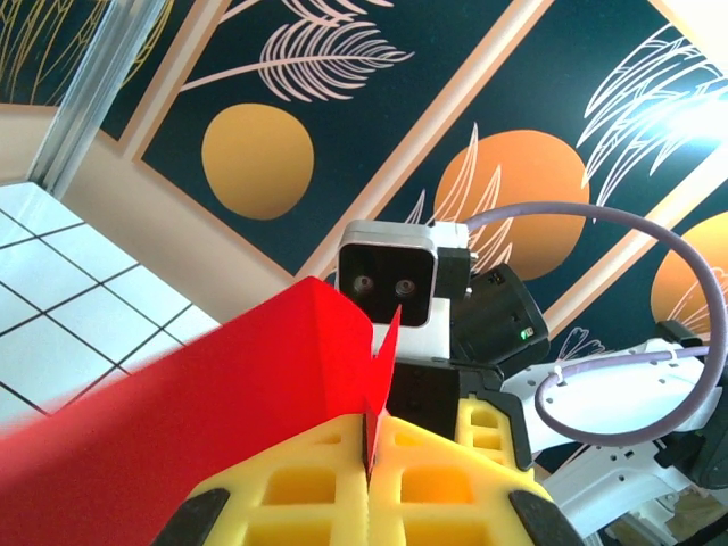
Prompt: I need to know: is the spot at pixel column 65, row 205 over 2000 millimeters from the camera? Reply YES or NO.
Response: NO

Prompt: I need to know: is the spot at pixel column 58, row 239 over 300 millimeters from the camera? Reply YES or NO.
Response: YES

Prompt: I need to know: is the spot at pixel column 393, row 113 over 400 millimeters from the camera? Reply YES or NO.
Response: YES

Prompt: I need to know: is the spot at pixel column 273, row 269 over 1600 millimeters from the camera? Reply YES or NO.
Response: NO

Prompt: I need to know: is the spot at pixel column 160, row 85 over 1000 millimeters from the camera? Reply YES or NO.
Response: NO

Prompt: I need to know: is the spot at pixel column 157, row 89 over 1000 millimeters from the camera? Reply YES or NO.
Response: NO

